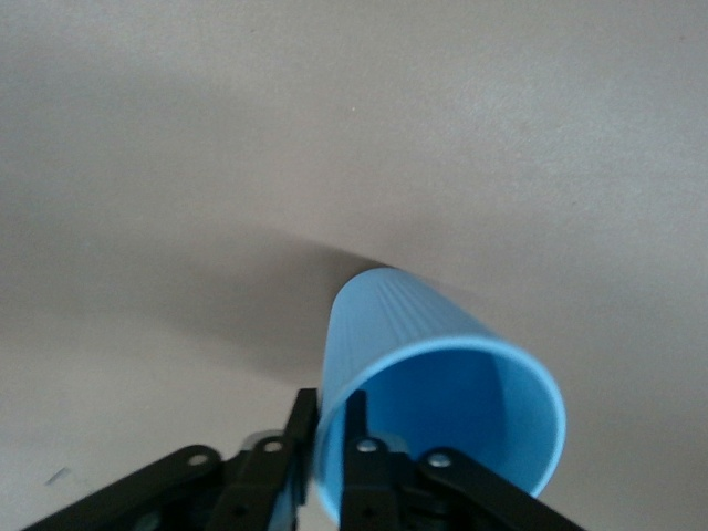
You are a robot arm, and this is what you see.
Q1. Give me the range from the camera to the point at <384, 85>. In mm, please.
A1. 194

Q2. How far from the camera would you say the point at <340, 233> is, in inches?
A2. 8.5

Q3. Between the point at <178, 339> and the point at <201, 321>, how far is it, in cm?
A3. 1.7

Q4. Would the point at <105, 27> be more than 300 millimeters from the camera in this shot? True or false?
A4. False.

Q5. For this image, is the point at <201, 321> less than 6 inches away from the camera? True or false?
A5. False.

